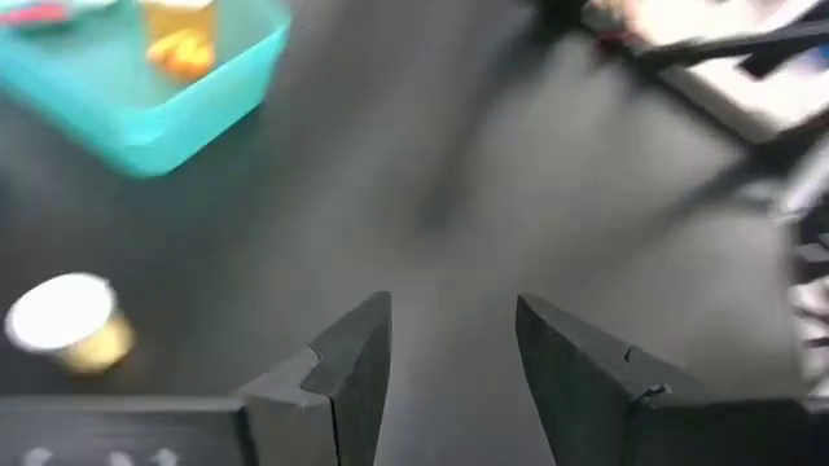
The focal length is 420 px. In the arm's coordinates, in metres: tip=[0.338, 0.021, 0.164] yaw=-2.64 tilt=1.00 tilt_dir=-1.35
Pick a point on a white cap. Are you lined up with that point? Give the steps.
White cap: pixel (65, 310)
Where the gripper would land if lowered straight down: (317, 424)
Error right in the image ~ -0.121 m
Error up in the image ~ 0.027 m
Image right, in the arm's axes = (cos(yaw), sin(yaw)) = (cos(-2.64), sin(-2.64)) = (-0.877, -0.481)
Image up, in the arm's axes = (-sin(yaw), cos(yaw)) = (0.481, -0.877)
Move = error right * image right + error up * image up = -0.121 * (-0.877, -0.481) + 0.027 * (0.481, -0.877) = (0.119, 0.035) m
Goal = tip + move = (0.338, 0.021) + (0.119, 0.035) = (0.457, 0.056) m
Distance to move = sqrt(0.119**2 + 0.035**2) = 0.124 m
Lined up (within 0.02 m)? 0.124 >= 0.02, so no
